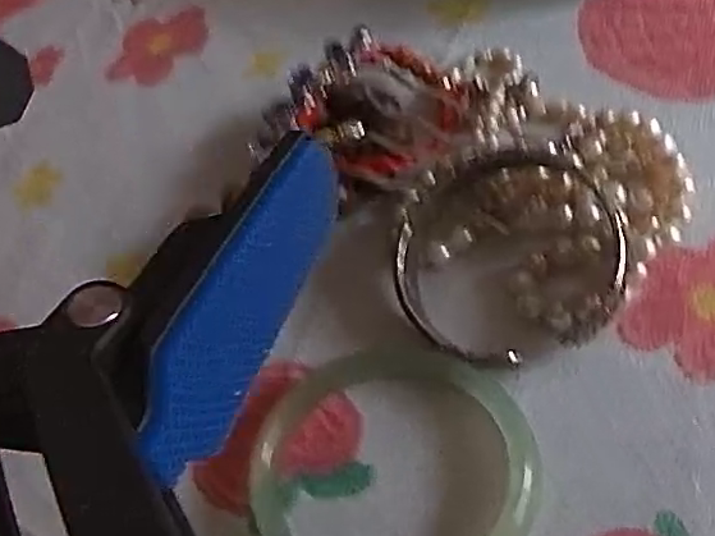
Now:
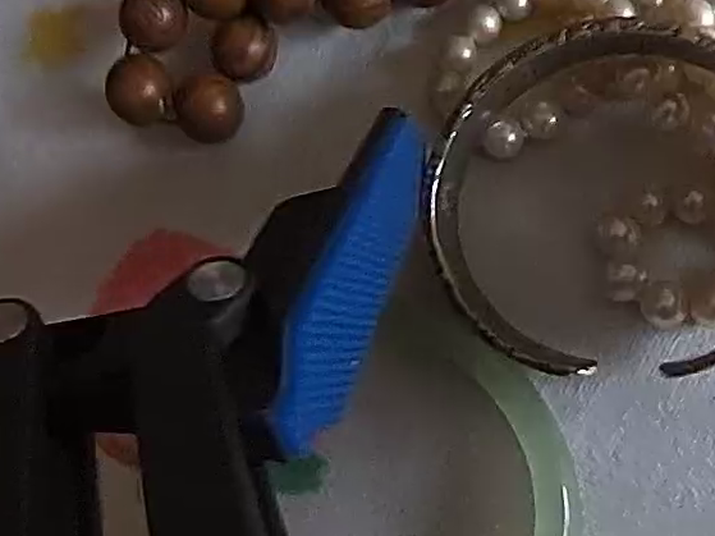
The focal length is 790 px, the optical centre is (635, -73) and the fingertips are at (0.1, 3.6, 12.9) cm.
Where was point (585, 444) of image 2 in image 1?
[532, 408]
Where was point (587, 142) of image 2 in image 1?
[492, 241]
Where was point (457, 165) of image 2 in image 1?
[414, 273]
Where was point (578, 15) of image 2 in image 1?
[462, 165]
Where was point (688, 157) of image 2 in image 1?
[554, 232]
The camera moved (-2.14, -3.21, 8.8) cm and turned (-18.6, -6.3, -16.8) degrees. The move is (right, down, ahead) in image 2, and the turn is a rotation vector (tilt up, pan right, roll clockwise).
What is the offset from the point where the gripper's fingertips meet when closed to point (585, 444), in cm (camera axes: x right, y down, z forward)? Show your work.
Match in image 1: (532, 408)
Lens distortion: noticeable, but triangulation still works here
Without the rotation = (532, 408) rotated by (18.6, 6.3, 16.8) degrees = (544, 74)
Disparity in y = 74 − 444 = -370 px
Pixels from centre = 74 − (-73) = 147 px
Depth = (focal length × move down − pixels from centre × move ahead) ÷ disparity = (790 × (-3.21) − 147 × 8.8) ÷ (-370) = (-2535.9 − 1293.6) ÷ (-370) = -3829.5 ÷ (-370) = 10.3 cm
Right of the camera ≈ -0.8 cm
Down from the camera ≈ 8.0 cm
From the fingertips = (right, down, depth) − fingertips = (-0.8, 8.0, 10.3) − (0.1, 3.6, 12.9) = (-0.9, 4.4, -2.6) cm
Between the fingers? no
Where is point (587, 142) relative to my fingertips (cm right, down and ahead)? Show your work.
Match in image 1: (492, 241)
Lens distortion: too large to triangulate
Depth ≈ 13.7 cm
Right of the camera = (x − centre x) × depth ÷ focal length = (587 − 635) × 13.7 ÷ 790 = -0.8 cm
Down from the camera = (y − centre y) × depth ÷ focal length = (142 − (-73)) × 13.7 ÷ 790 = 3.7 cm
From the fingertips = (right, down, depth) − fingertips = (-0.8, 3.7, 13.7) − (0.1, 3.6, 12.9) = (-0.9, 0.1, 0.8) cm
Between the fingers? maybe
